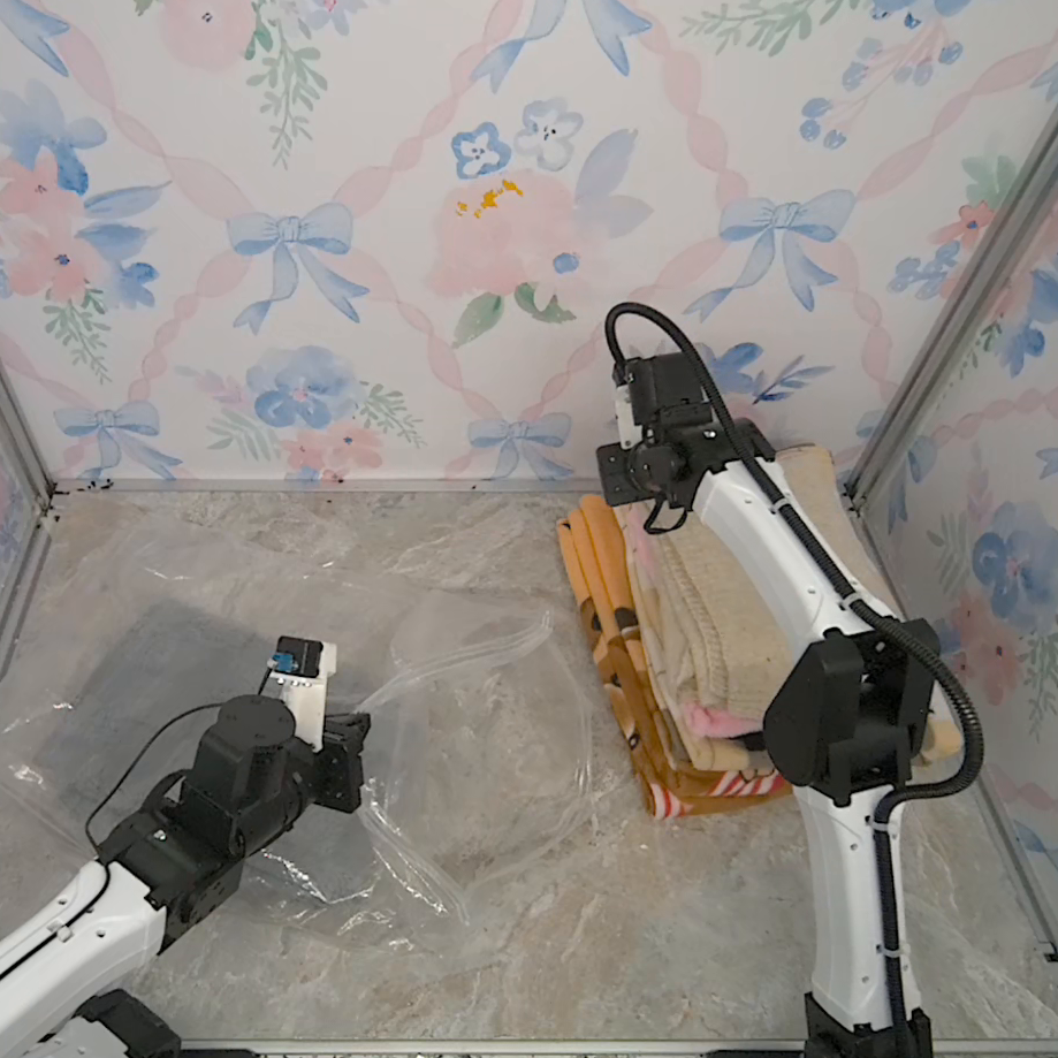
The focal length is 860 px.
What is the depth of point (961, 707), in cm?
53.1
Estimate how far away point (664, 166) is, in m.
0.932
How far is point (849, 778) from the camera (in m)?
0.620
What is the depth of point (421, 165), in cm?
92.9
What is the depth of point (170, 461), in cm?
124.7
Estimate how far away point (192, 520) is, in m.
1.198
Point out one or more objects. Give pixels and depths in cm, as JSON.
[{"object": "clear plastic vacuum bag", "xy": [482, 729], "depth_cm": 99.5}, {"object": "grey fleece blanket", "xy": [141, 670], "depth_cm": 98.9}]
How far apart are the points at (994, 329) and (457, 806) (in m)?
0.834
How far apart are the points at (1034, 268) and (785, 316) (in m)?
0.251
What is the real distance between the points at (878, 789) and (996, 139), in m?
0.718
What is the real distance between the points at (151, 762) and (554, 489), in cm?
76.2
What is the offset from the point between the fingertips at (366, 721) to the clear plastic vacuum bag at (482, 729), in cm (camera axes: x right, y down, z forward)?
12.7, 4.0, 18.2
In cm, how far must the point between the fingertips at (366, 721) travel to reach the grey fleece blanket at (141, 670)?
32.1
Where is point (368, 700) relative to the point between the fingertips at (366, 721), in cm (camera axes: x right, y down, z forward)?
0.3, -2.2, -1.7
